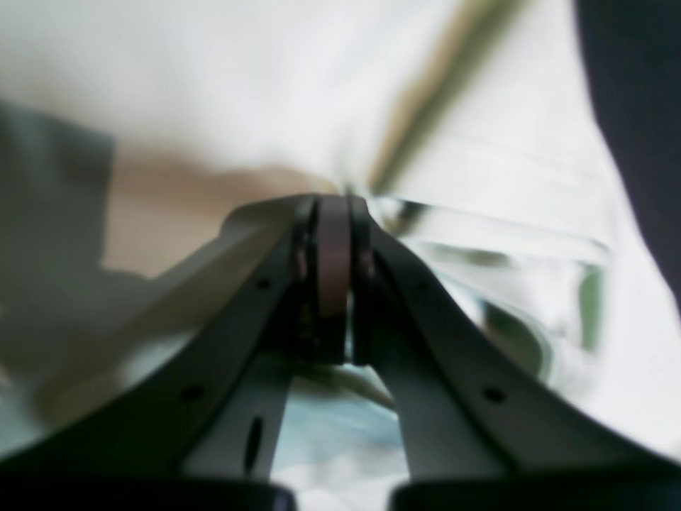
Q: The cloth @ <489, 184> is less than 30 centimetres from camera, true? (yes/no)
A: yes
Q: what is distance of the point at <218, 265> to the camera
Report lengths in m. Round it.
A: I'd estimate 0.11 metres.
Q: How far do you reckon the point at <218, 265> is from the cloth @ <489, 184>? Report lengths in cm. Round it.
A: About 9 centimetres apart.
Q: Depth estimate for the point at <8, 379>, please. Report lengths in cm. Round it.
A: That's 10 centimetres.
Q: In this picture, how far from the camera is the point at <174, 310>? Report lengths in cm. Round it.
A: About 11 centimetres from the camera.
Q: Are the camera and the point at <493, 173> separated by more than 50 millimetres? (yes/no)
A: yes
